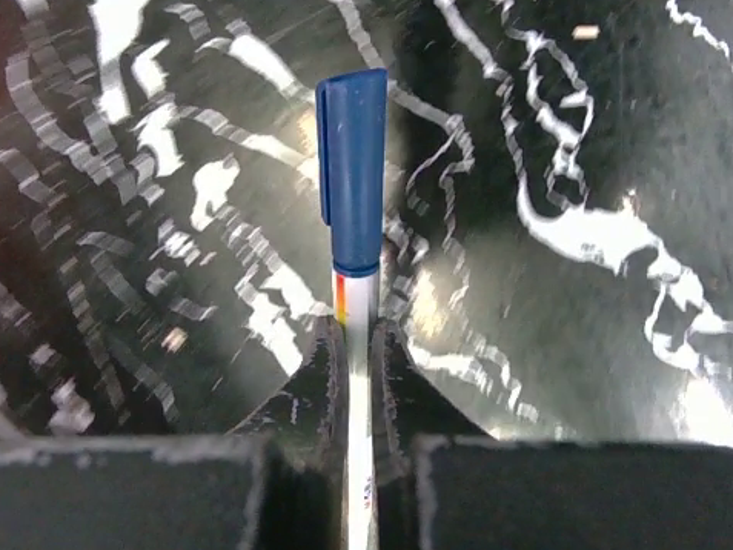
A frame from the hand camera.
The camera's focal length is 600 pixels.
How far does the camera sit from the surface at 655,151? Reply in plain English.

The camera is separated from the surface at 655,151 by 13.5 cm.

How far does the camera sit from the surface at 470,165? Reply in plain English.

The camera is separated from the surface at 470,165 by 14.8 cm.

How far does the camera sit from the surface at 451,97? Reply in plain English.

The camera is separated from the surface at 451,97 by 14.0 cm.

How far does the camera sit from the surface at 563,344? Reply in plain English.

The camera is separated from the surface at 563,344 by 16.7 cm.

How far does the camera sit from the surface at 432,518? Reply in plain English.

The camera is separated from the surface at 432,518 by 3.4 cm.

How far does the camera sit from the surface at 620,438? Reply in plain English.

The camera is separated from the surface at 620,438 by 17.9 cm.

